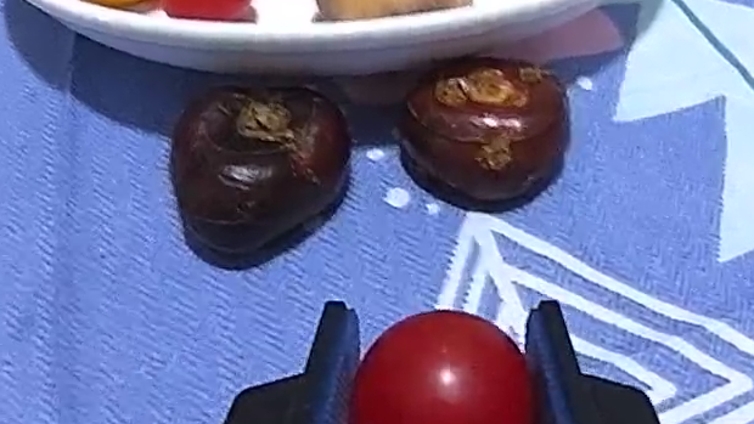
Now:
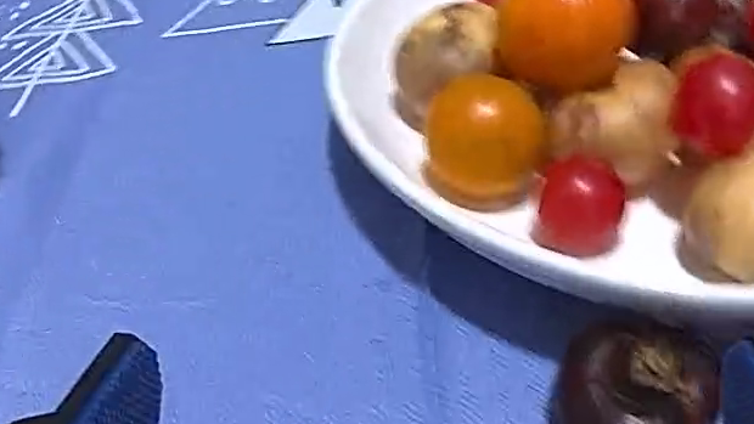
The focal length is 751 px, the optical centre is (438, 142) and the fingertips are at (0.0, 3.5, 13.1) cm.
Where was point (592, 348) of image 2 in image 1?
[202, 110]
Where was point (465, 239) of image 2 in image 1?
[97, 35]
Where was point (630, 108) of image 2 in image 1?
out of view
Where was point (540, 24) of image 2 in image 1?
out of view
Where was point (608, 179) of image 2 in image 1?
out of view
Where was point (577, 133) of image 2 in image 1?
out of view
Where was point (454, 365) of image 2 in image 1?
[89, 157]
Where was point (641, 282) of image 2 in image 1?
[249, 37]
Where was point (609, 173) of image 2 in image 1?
out of view
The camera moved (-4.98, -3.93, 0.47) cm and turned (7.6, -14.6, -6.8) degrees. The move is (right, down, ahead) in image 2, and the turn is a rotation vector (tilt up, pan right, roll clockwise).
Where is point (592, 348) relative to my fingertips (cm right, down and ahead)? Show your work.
Match in image 1: (202, 110)
Lens distortion: too large to triangulate
Depth: about 17.7 cm
Right of the camera: about 3.8 cm
Down from the camera: about 5.1 cm
From the fingertips = (right, down, depth) - fingertips = (3.8, 5.1, 17.7) - (0.0, 3.5, 13.1) = (3.8, 1.6, 4.6) cm
Would closing now pinch that exact spot? no
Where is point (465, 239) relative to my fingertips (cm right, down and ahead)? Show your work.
Match in image 1: (97, 35)
Lens distortion: too large to triangulate
Depth: about 19.0 cm
Right of the camera = (x - centre x) * depth / focal length = (465 - 438) * 19.0 / 751 = 0.7 cm
Down from the camera = (y - centre y) * depth / focal length = (239 - 142) * 19.0 / 751 = 2.5 cm
From the fingertips = (right, down, depth) - fingertips = (0.7, 2.5, 19.0) - (0.0, 3.5, 13.1) = (0.7, -1.0, 5.9) cm
Would closing now pinch that exact spot? no
